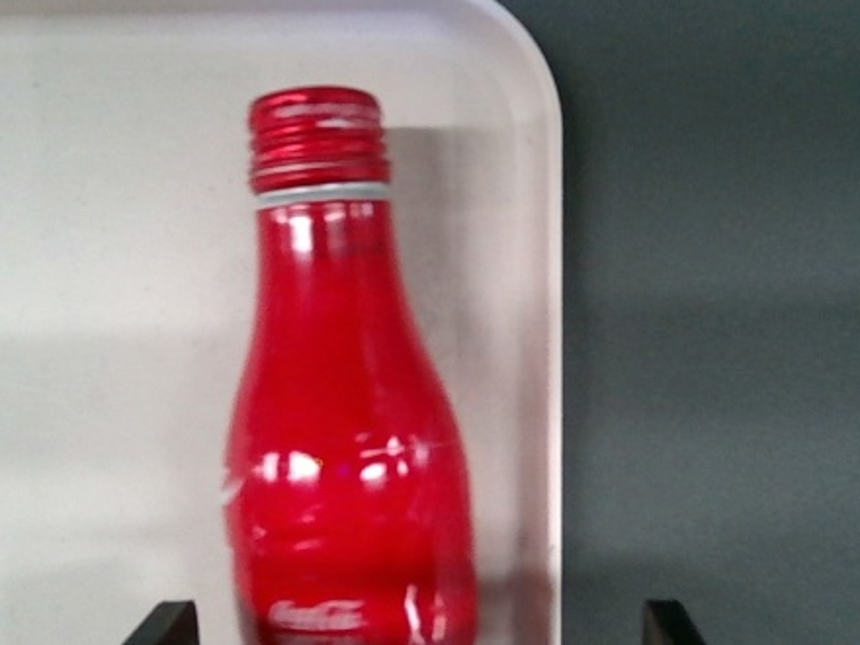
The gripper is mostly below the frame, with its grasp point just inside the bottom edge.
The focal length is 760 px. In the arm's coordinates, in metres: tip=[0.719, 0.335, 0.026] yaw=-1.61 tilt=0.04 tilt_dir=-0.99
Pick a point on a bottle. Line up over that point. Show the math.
Bottle: at (346, 532)
Where the gripper would land: (413, 615)
Gap right in the picture ≈ -0.011 m
Gap up in the picture ≈ 0.023 m
Picture right, in the arm's axes = (cos(yaw), sin(yaw)) = (cos(-1.61), sin(-1.61)) = (-0.039, -0.999)
Picture up, in the arm's axes = (-sin(yaw), cos(yaw)) = (0.999, -0.039)
Move = gap right * picture right + gap up * picture up = -0.011 * (-0.039, -0.999) + 0.023 * (0.999, -0.039) = (0.023, 0.010) m
New position = tip + move = (0.719, 0.335) + (0.023, 0.010) = (0.742, 0.345) m
Length of the move = sqrt(0.023^2 + 0.010^2) = 0.025 m
Lined up to begin with (within 0.02 m)? 0.025 >= 0.02, so no
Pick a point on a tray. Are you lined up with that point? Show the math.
Tray: at (24, 278)
Where the gripper would land: (413, 615)
Gap right in the picture ≈ -0.095 m
Gap up in the picture ≈ 0.070 m
Picture right, in the arm's axes = (cos(yaw), sin(yaw)) = (cos(-1.61), sin(-1.61)) = (-0.039, -0.999)
Picture up, in the arm's axes = (-sin(yaw), cos(yaw)) = (0.999, -0.039)
Move = gap right * picture right + gap up * picture up = -0.095 * (-0.039, -0.999) + 0.070 * (0.999, -0.039) = (0.074, 0.092) m
New position = tip + move = (0.719, 0.335) + (0.074, 0.092) = (0.793, 0.427) m
Length of the move = sqrt(0.074^2 + 0.092^2) = 0.118 m
Lined up (within 0.02 m)? 0.118 >= 0.02, so no
